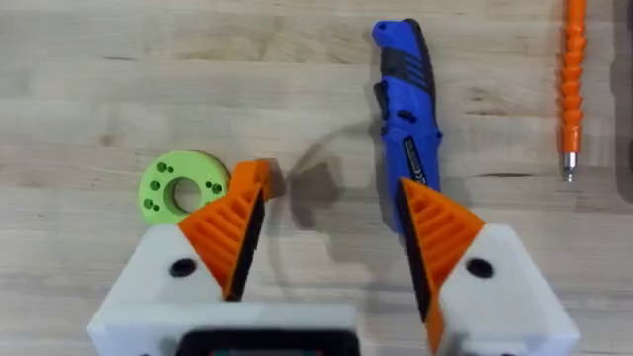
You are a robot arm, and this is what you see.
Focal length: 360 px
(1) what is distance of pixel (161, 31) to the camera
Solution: 36.6 centimeters
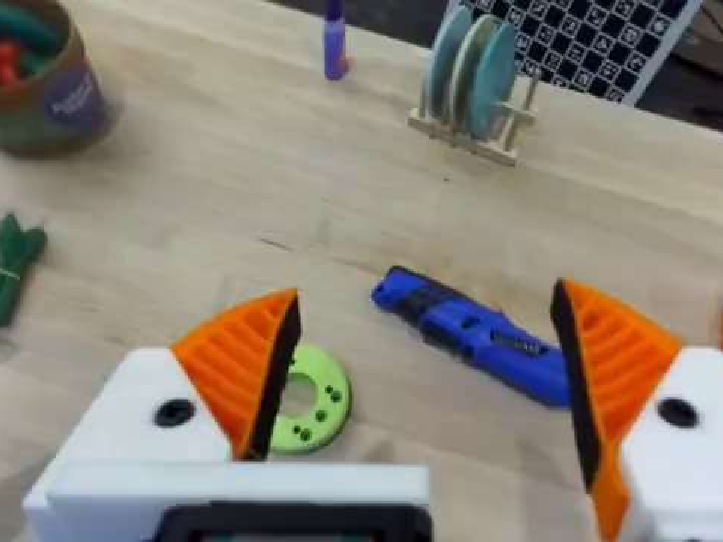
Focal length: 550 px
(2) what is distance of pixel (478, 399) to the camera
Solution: 47.6 centimeters
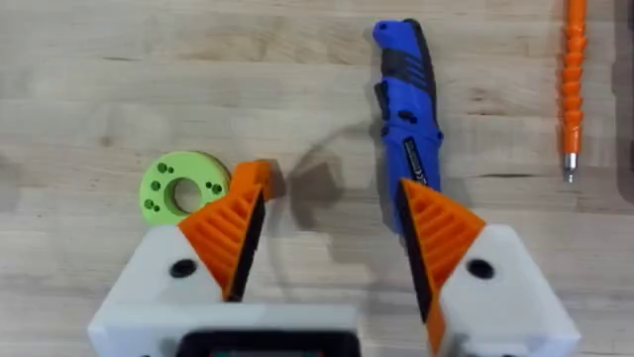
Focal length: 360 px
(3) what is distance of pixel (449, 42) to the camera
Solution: 35.3 centimeters
